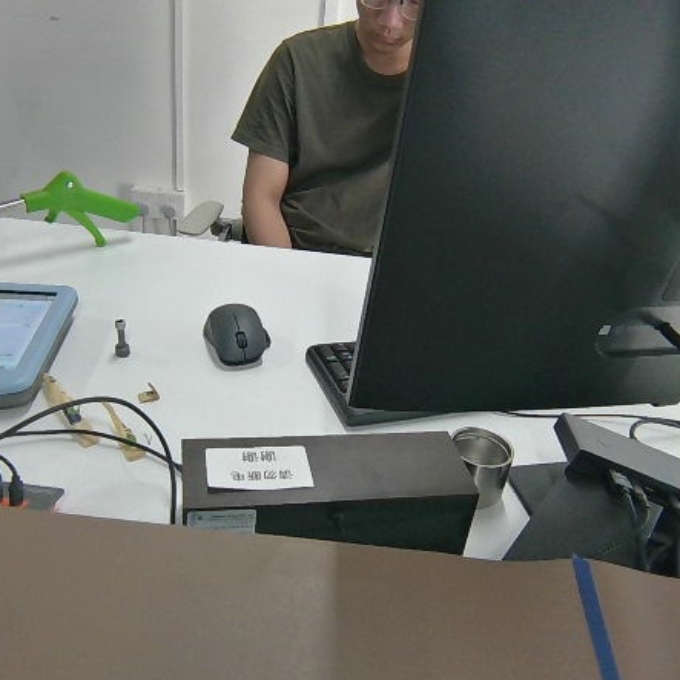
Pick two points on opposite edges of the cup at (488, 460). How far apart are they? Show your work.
Real span ≈ 6.3 cm
Edge pixels: (476, 427), (501, 493)
Span in pixels = sqrt((501 - 476)^2 + (493 - 427)^2) = 71 px
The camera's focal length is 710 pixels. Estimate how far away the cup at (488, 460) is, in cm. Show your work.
Distance from the camera = focal length * real span / span in pixels = 710 * 6.3 / 71 = 63.0 cm
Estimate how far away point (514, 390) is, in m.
0.523
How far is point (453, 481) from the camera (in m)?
0.560
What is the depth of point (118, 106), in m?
2.169
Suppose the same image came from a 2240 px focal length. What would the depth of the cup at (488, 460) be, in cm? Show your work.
Distance from the camera = focal length * real span / span in pixels = 2240 * 6.3 / 71 = 198.8 cm
